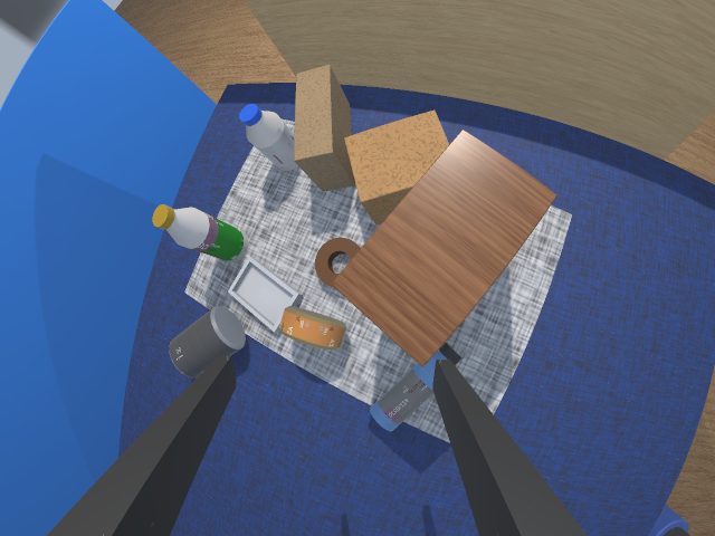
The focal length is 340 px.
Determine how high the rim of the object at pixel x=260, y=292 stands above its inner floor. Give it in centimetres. 1 cm.
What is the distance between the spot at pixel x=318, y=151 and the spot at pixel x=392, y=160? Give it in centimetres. 9 cm.
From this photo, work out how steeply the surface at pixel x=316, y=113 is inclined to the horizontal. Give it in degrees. 0°.
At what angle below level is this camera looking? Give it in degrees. 72°.
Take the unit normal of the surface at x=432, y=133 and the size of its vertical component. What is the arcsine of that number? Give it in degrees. 90°.
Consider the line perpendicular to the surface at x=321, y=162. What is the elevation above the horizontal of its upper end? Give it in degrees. 0°.
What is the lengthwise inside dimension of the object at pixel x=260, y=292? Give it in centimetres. 9 cm.
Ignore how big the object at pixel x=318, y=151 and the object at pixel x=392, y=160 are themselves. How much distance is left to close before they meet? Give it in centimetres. 1 cm.
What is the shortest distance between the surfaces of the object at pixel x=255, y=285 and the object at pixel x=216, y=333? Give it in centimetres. 2 cm.
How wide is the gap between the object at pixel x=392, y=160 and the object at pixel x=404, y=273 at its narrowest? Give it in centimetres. 2 cm.
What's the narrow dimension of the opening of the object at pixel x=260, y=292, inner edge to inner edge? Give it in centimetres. 6 cm.
